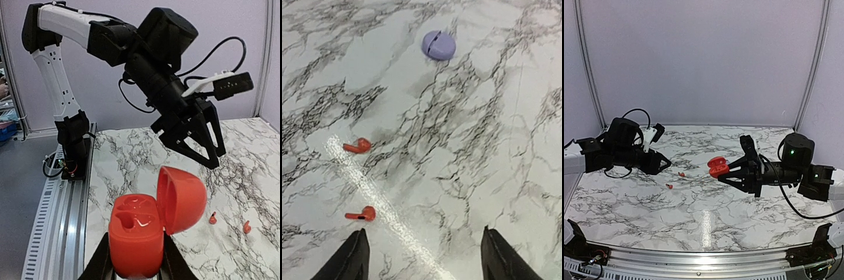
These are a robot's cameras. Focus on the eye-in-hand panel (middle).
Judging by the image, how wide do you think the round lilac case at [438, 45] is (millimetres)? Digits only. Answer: 50
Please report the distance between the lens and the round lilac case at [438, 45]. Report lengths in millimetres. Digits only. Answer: 360
